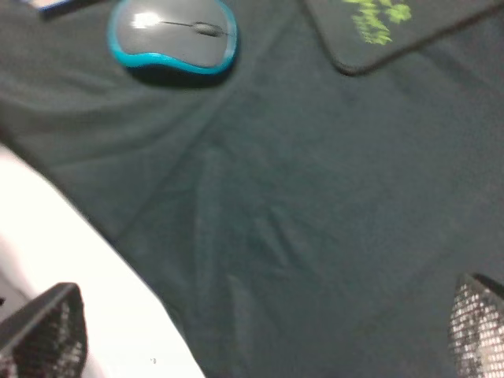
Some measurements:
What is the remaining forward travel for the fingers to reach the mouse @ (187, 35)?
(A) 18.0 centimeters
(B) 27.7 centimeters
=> B
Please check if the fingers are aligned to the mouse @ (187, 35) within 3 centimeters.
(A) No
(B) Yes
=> A
